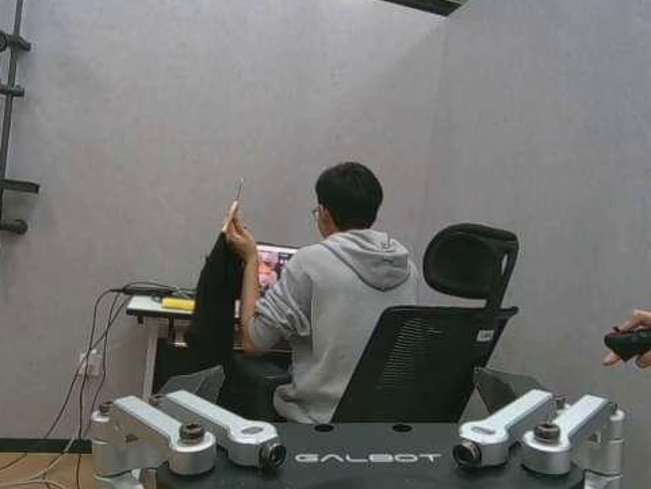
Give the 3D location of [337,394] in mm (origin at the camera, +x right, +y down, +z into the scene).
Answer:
(31, 378, 1321)

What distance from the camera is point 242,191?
91.81 inches

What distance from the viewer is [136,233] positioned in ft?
7.421

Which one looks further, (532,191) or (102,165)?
(102,165)

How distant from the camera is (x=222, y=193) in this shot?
234.4 centimetres

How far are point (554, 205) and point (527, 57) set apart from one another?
0.600 meters

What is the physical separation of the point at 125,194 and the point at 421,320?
5.295 feet

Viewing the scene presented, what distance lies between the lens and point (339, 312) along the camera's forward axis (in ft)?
4.358

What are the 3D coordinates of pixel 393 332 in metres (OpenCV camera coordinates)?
(0.134, 0.174, 1.043)

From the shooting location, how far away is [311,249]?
1402 millimetres

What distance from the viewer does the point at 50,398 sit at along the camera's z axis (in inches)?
86.97

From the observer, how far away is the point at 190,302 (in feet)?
6.187

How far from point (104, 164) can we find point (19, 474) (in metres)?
1.270

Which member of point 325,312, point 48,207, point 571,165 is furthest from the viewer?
point 48,207

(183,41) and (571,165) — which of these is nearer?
(571,165)

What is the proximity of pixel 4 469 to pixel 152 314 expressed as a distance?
3.134 feet

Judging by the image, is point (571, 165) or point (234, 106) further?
point (234, 106)

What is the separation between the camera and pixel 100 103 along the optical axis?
219.9cm

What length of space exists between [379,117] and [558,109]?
945 millimetres

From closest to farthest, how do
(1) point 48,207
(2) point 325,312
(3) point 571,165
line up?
(2) point 325,312 < (3) point 571,165 < (1) point 48,207

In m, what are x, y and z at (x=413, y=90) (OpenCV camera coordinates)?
(0.420, -0.735, 2.540)

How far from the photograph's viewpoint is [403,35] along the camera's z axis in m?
2.513

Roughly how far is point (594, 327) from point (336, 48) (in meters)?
1.646
